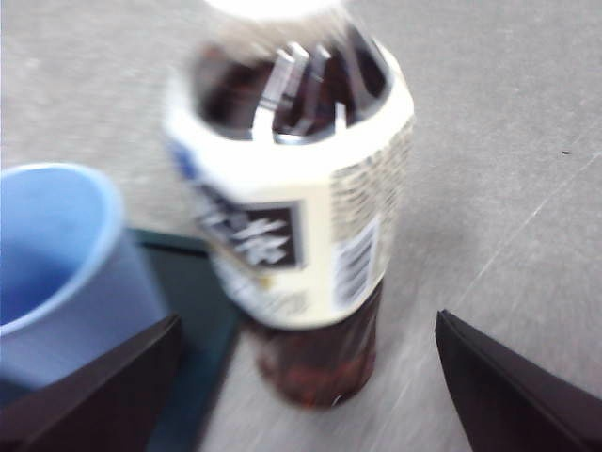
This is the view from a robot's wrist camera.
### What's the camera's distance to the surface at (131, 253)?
roughly 6.7 inches

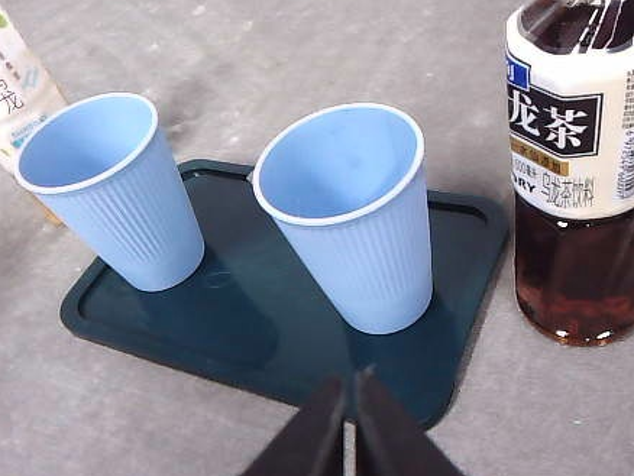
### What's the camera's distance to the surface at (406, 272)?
roughly 12.7 inches

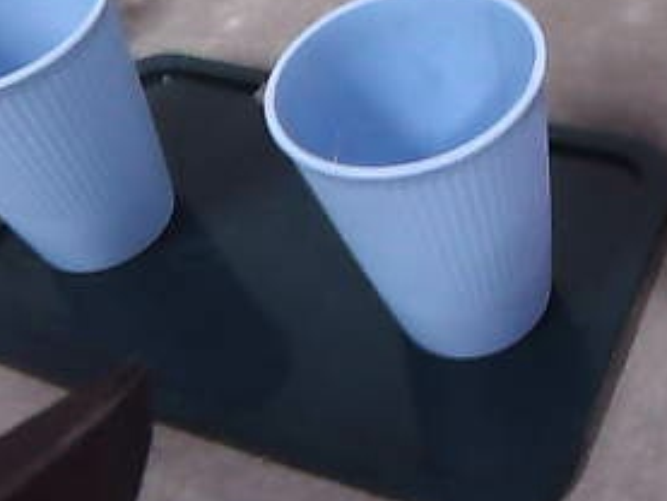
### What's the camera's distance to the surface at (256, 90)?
roughly 19.0 inches

